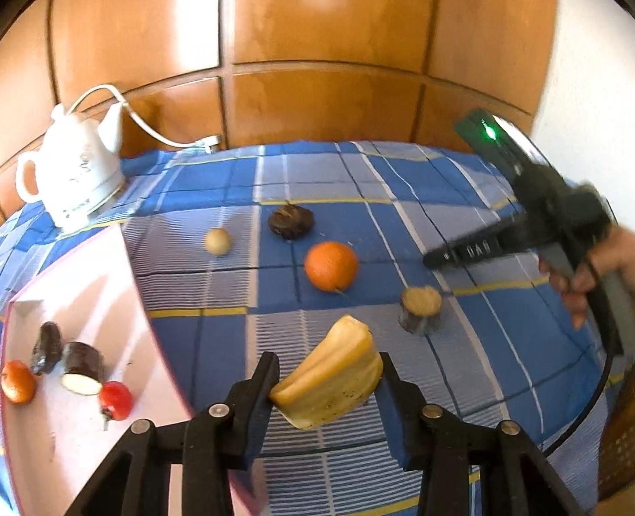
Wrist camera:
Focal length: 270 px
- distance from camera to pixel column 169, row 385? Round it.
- 6 in
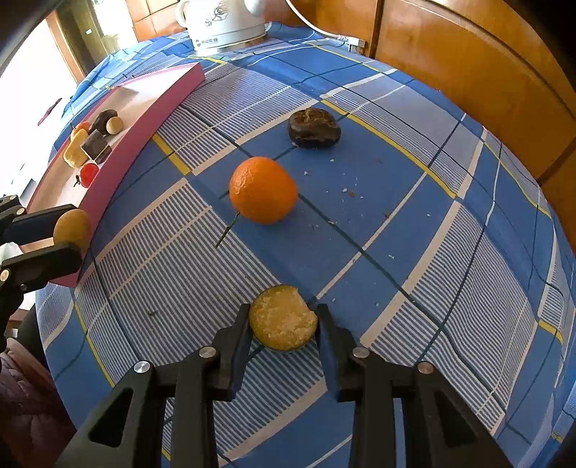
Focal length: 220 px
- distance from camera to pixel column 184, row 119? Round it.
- 7 in
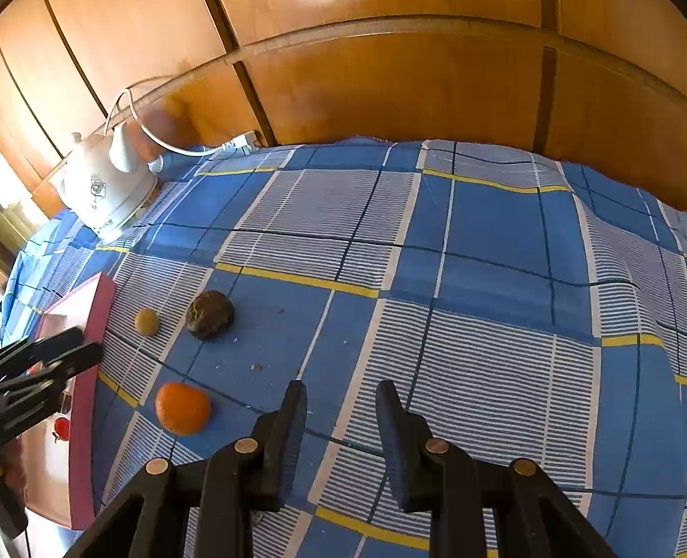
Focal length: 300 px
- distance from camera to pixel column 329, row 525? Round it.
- 5 in
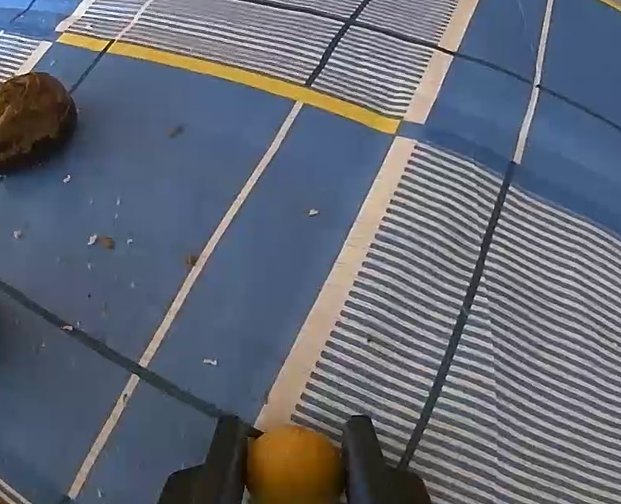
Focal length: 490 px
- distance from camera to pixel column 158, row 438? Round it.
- 5 in
